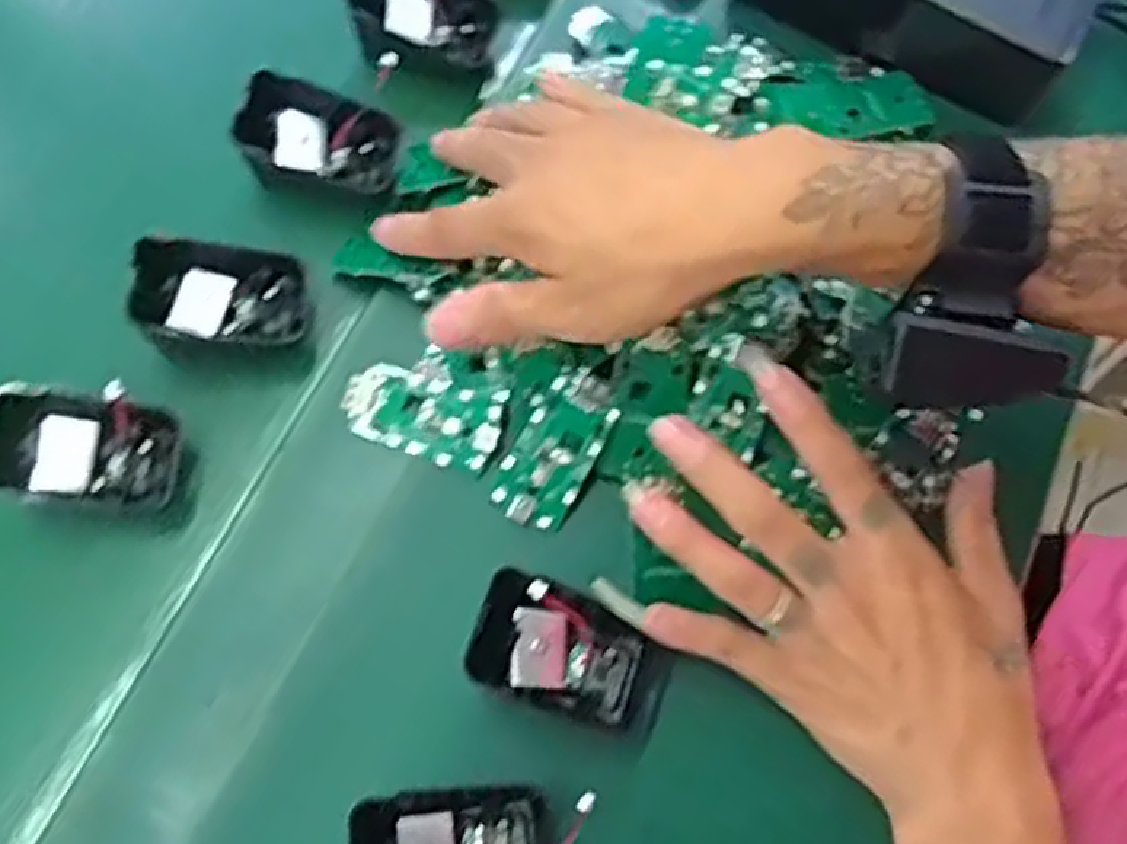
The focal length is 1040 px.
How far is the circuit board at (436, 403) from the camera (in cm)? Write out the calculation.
Opposite edges: (348, 382), (506, 425)
True span: about 6.7 cm
Apparent span = sqrt((506 - 348)^2 + (425 - 382)^2) = 164 px
Depth = focal length * true span / apparent span = 1040 * 6.7 / 164 = 42.5 cm
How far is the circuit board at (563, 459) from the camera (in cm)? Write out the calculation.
Opposite edges: (592, 369), (519, 524)
True span: about 6.9 cm
Apparent span = sqrt((592 - 519)^2 + (524 - 369)^2) = 171 px
Depth = focal length * true span / apparent span = 1040 * 6.9 / 171 = 42.0 cm
